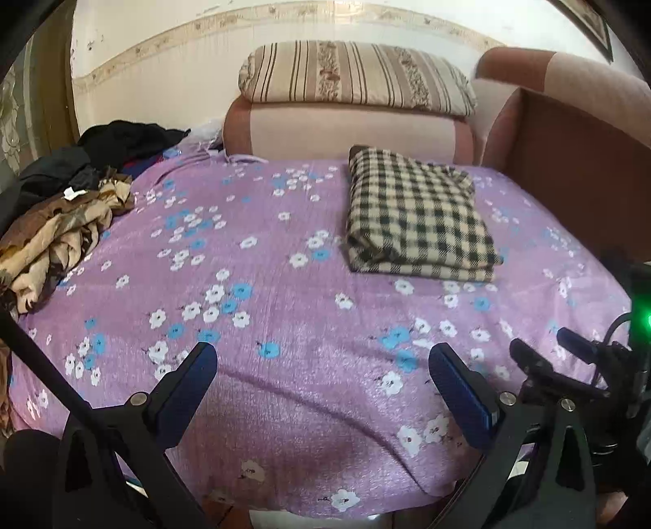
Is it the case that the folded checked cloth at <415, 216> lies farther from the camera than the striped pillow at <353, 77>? no
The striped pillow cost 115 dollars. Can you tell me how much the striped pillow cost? The striped pillow cost 115 dollars.
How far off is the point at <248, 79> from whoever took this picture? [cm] 54.0
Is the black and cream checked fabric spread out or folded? The checked fabric is folded into a compact bundle.
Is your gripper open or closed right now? It is open.
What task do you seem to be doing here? I seem to be tidying a bed or handling the cloth on it.
